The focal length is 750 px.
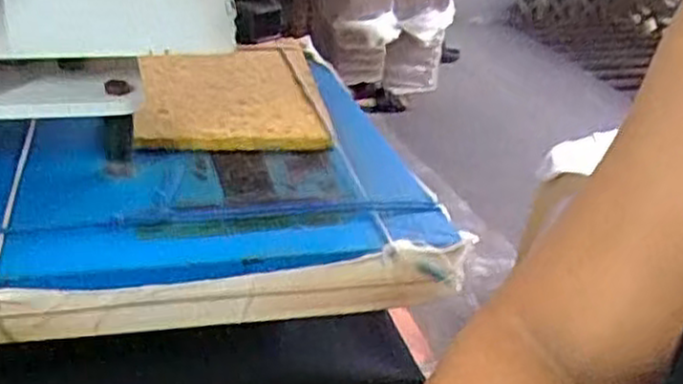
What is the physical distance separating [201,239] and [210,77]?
24.8 centimetres

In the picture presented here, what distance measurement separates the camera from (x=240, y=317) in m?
0.499

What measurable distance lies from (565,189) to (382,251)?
167.9cm

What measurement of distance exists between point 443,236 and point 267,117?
21.1 centimetres

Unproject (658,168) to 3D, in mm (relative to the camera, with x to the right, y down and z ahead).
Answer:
(112, -8, 286)

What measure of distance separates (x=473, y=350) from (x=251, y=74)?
1.391 feet

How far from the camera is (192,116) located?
63.6cm

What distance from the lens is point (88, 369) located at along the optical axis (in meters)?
0.522

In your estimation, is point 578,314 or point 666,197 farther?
point 578,314

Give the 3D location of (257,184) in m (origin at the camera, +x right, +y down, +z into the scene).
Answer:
(-0.064, -0.005, 0.564)

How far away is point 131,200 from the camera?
1.717 feet

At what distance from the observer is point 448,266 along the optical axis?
0.518m

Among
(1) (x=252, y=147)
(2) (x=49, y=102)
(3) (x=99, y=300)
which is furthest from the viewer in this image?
(1) (x=252, y=147)

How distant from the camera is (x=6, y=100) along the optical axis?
1.626 feet

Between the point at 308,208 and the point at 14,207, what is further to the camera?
the point at 308,208

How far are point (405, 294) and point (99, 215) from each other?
0.712 feet

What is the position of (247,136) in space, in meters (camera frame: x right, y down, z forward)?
(-0.077, -0.046, 0.616)

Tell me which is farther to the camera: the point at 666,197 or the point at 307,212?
the point at 307,212

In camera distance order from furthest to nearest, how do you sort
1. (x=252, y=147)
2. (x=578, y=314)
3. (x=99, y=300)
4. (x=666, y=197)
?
(x=252, y=147), (x=99, y=300), (x=578, y=314), (x=666, y=197)

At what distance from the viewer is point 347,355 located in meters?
0.581

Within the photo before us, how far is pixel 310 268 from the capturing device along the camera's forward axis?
49.4 centimetres

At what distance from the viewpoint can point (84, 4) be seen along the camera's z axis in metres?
0.500
